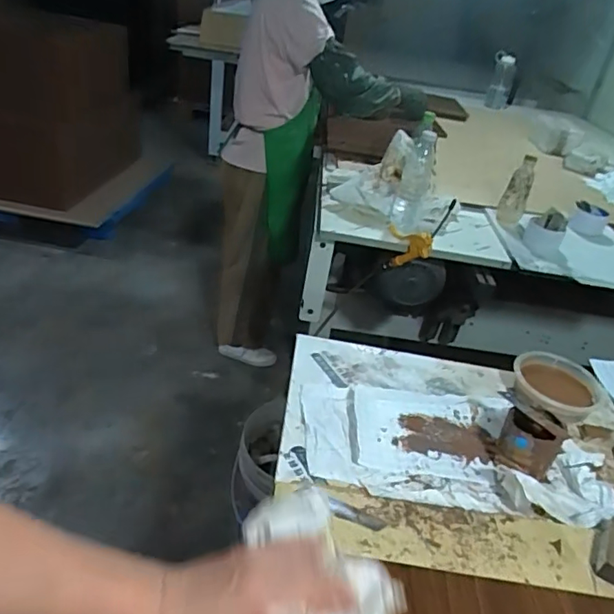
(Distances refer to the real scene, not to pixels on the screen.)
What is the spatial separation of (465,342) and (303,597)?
1516 mm

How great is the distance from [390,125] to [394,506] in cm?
127.2

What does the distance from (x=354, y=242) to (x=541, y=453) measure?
2.197ft

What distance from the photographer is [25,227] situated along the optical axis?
2.54 m

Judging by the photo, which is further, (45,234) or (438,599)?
(45,234)

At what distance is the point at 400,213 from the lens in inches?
50.69

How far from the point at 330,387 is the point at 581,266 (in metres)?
0.78

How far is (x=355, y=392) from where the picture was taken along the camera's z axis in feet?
2.44

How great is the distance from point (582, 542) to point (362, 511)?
24.2 cm

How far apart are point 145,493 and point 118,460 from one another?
0.14m

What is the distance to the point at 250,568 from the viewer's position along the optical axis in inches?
15.26

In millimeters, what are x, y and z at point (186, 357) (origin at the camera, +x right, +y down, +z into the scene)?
(-479, 200, 2138)

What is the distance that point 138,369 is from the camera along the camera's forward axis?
2.11 m

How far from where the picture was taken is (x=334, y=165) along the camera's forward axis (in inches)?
60.47

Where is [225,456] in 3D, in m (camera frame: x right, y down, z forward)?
(-0.250, 0.458, 1.653)

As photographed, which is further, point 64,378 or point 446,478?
point 64,378

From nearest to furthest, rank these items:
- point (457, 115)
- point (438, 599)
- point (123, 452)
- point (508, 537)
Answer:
point (438, 599), point (508, 537), point (123, 452), point (457, 115)

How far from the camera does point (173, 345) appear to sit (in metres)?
2.17

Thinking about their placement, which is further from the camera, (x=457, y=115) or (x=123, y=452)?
(x=457, y=115)

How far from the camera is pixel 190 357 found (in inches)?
84.10

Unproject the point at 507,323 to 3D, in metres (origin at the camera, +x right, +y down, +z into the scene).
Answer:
(0.660, 0.055, 1.781)

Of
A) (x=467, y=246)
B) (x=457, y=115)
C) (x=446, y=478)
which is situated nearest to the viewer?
(x=446, y=478)

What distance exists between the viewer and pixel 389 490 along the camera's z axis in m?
0.62
